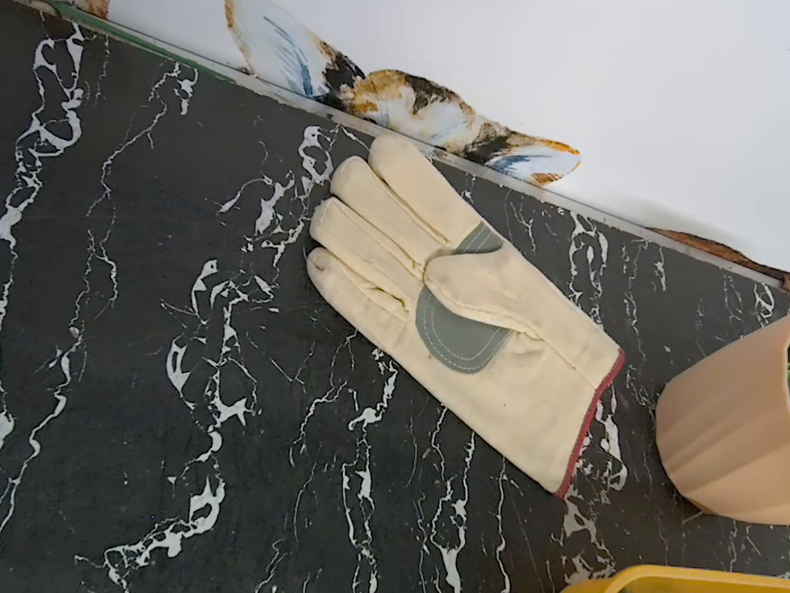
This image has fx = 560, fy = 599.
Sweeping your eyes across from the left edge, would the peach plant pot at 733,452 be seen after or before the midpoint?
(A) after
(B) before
(A) after
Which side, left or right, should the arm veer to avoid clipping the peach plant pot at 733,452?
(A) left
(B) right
(A) left
